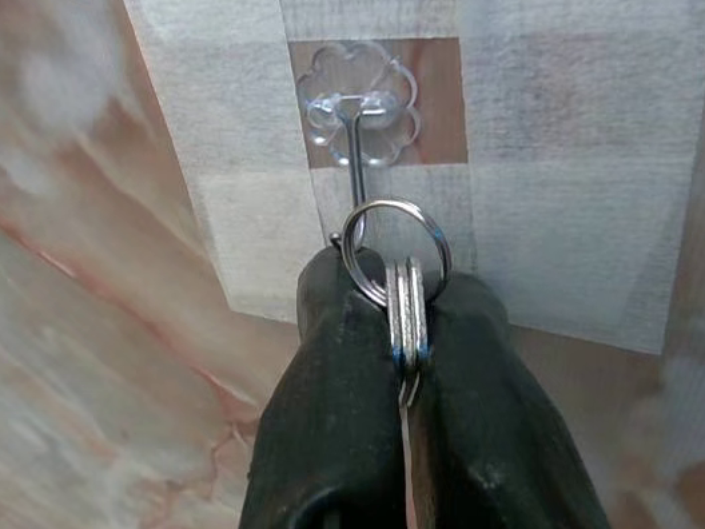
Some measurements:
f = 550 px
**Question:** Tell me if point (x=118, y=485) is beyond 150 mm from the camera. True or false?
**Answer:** true

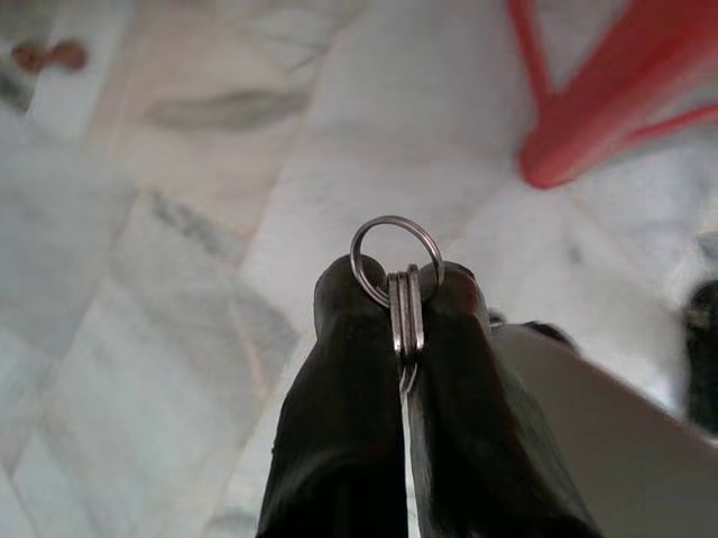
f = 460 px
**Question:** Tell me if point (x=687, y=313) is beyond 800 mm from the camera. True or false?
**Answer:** false

